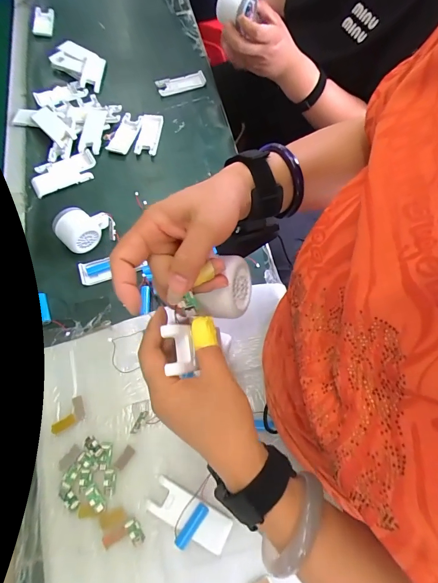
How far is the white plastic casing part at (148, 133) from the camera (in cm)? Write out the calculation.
Edge pixels: (158, 115), (151, 157)
Actual size ≈ 8.6 cm
Size in the image = √((158 − 151)² + (157 − 115)²) = 43 px
Focal length ≈ 340 px
Depth = focal length × actual size / size in the image = 340 × 8.6 / 43 = 68.0 cm
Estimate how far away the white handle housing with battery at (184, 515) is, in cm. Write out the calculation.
Edge pixels: (147, 499), (223, 547)
Actual size ≈ 10.7 cm
Size in the image = √((223 − 147)² + (547 − 499)²) = 90 px
Depth = focal length × actual size / size in the image = 340 × 10.7 / 90 = 40.4 cm
